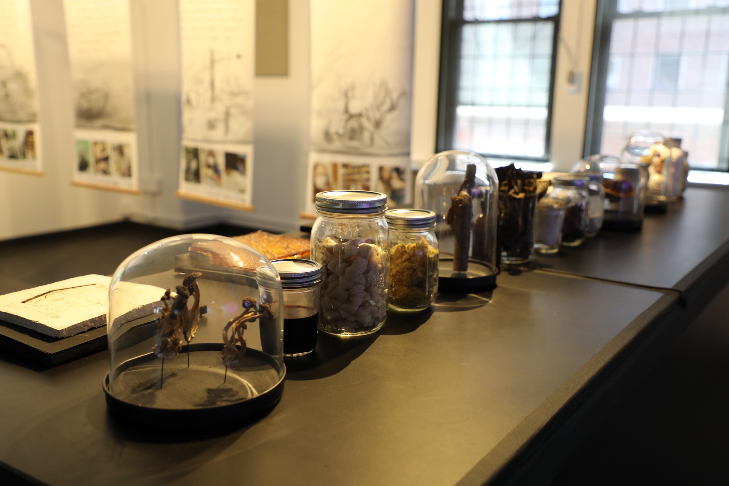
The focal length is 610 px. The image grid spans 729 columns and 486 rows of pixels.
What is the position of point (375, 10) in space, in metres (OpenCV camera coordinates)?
(0.06, -1.23, 3.21)

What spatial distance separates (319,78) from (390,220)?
2668 millimetres

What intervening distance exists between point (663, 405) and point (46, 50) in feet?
16.2

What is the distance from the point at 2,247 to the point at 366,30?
8.74 feet

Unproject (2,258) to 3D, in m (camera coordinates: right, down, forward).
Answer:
(-2.18, 0.09, 3.67)

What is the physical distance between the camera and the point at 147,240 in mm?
4570

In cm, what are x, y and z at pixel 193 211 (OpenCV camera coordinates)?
(-144, -26, 512)

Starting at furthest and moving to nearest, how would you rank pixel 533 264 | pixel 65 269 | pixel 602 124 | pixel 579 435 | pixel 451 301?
pixel 602 124 → pixel 65 269 → pixel 533 264 → pixel 451 301 → pixel 579 435

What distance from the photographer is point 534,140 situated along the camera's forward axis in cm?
520

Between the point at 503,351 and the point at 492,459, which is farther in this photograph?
the point at 503,351

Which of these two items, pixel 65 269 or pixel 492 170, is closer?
pixel 492 170

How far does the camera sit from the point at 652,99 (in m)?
4.81

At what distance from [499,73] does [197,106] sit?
268 cm

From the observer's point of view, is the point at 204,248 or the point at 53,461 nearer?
the point at 53,461

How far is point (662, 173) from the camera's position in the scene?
2.32m

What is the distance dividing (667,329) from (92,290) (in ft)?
3.21

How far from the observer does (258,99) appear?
5191 mm

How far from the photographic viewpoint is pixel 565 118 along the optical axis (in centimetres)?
490

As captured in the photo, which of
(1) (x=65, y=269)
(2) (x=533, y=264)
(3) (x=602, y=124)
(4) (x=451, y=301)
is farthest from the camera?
(3) (x=602, y=124)

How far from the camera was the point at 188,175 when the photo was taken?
4.11m

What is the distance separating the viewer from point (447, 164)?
1233mm

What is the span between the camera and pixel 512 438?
2.06 ft

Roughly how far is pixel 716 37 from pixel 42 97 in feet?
16.8
